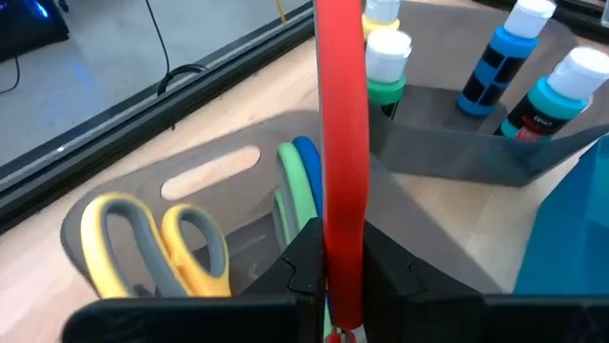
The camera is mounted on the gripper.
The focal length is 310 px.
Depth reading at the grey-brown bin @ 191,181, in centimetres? 17.7
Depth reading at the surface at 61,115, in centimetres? 146.7
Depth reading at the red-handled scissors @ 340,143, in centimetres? 6.7
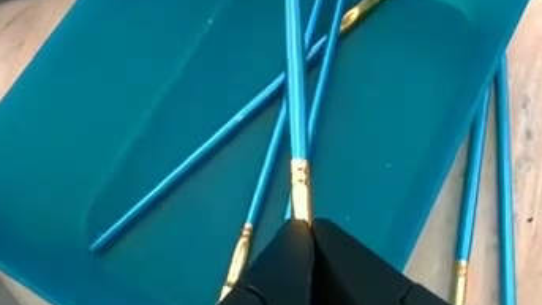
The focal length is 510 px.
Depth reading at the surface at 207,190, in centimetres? 20.7
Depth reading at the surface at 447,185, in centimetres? 19.7
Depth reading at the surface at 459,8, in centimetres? 22.0
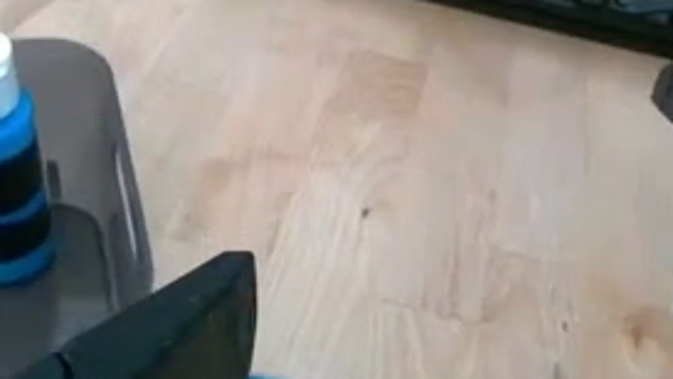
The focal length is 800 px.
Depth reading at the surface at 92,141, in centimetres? 32.1
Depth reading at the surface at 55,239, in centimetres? 33.8
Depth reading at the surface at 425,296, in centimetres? 34.3
